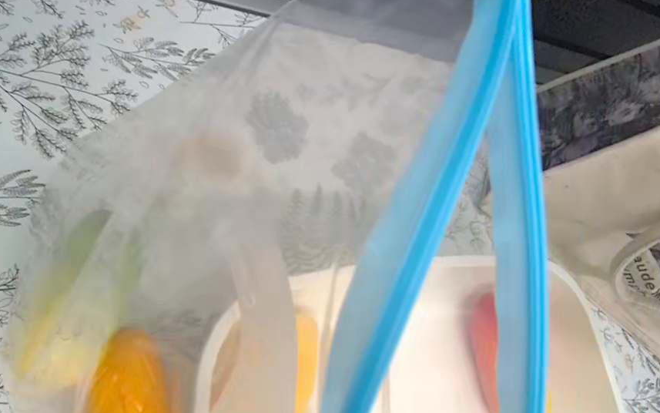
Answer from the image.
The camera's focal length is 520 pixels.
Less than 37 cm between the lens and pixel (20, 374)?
Yes

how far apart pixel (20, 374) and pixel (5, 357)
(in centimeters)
2.0

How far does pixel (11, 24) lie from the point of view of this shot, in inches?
14.1

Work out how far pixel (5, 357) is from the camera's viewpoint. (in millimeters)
300

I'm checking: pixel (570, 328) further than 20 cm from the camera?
Yes

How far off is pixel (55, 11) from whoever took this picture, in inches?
14.8

